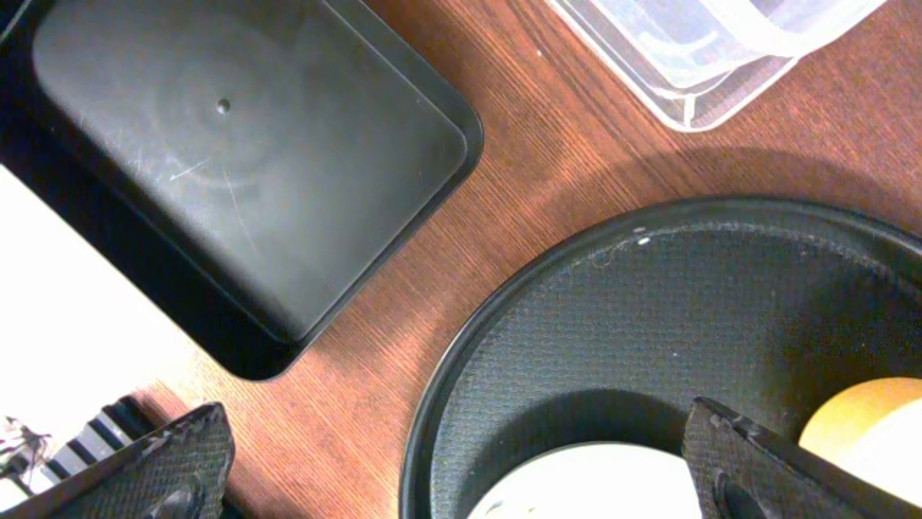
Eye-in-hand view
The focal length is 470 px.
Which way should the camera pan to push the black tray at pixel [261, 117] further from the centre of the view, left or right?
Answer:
Right.
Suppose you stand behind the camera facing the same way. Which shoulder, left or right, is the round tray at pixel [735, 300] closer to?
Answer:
Right.
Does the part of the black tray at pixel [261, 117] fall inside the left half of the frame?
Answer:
Yes.
